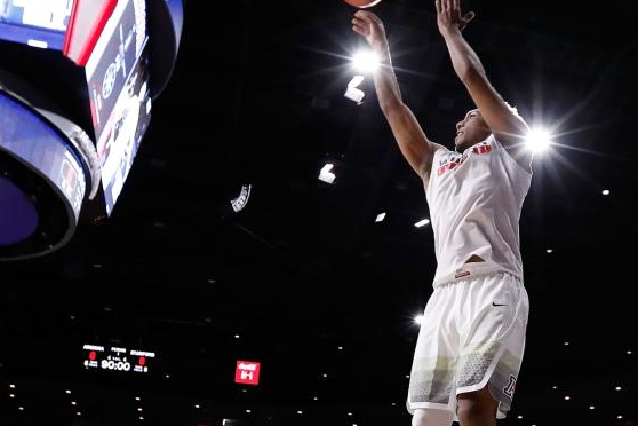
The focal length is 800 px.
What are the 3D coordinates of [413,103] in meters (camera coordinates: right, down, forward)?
(1.24, -1.38, 10.31)

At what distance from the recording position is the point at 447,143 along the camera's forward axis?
1102cm

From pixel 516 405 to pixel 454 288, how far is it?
1951cm

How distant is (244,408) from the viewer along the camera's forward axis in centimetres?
2313

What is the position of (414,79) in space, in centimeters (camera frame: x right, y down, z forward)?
(121, -162, 995)

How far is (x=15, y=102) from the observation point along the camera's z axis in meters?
7.47

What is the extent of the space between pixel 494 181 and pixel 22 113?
19.5ft

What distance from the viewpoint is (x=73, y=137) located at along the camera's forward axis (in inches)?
309

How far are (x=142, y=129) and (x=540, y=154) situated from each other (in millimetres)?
5344

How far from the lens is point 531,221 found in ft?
43.1

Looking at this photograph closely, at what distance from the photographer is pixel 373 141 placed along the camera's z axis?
446 inches

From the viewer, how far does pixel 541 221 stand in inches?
517

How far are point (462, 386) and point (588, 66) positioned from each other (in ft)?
26.5

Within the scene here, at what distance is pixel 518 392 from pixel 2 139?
16.1 metres

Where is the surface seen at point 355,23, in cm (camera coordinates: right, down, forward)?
(14, -66, 294)

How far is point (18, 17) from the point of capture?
690 centimetres

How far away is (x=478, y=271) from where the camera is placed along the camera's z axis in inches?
92.1
